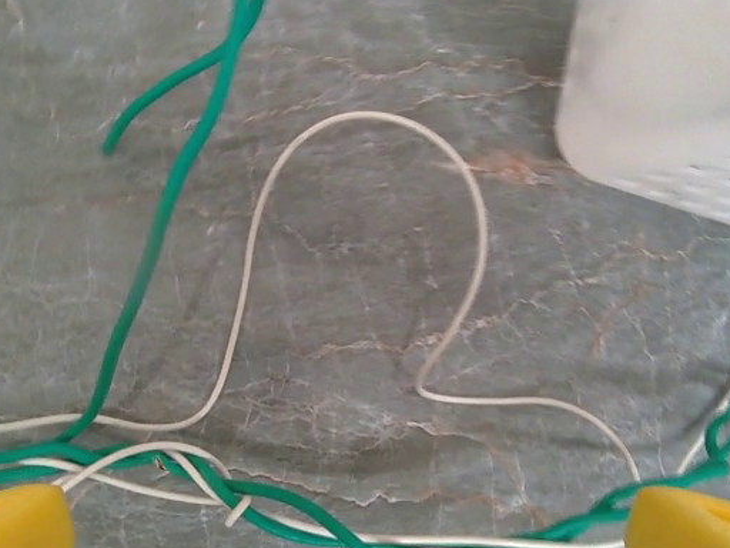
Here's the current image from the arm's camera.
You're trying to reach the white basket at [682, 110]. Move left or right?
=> right
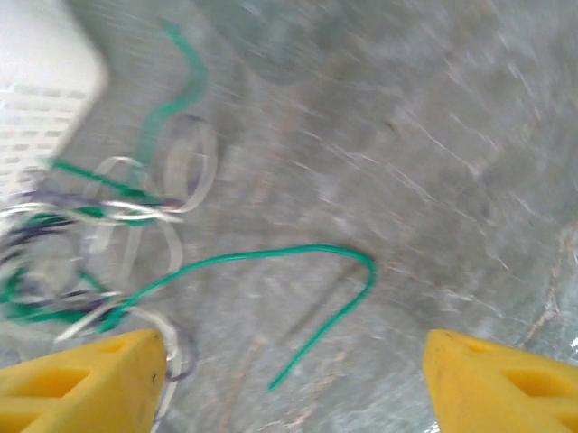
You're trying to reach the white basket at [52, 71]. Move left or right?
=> left
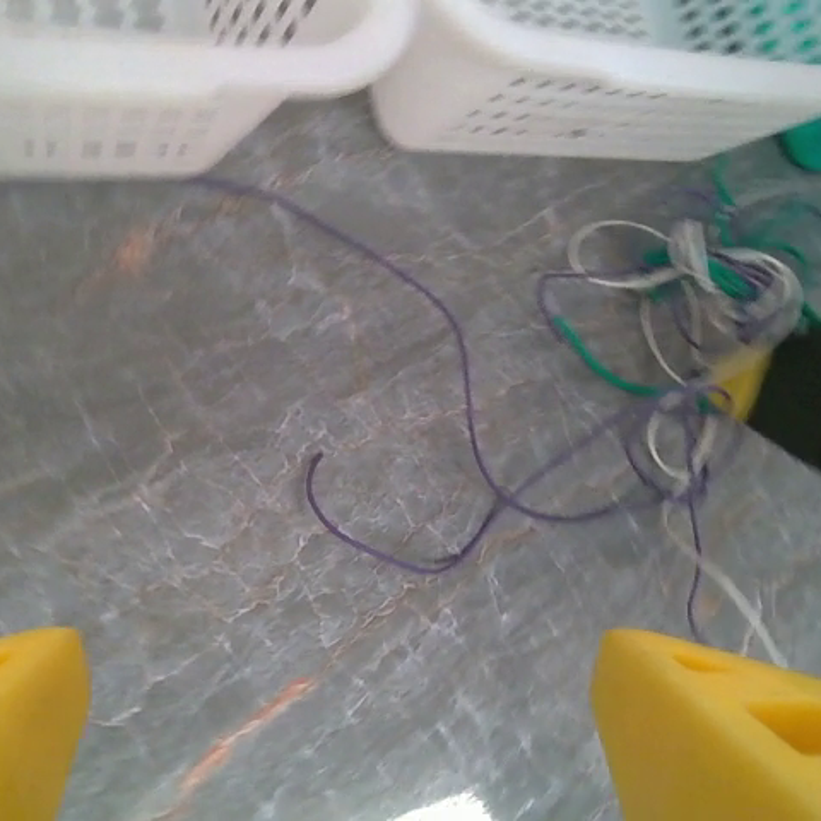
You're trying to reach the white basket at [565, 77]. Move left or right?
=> right
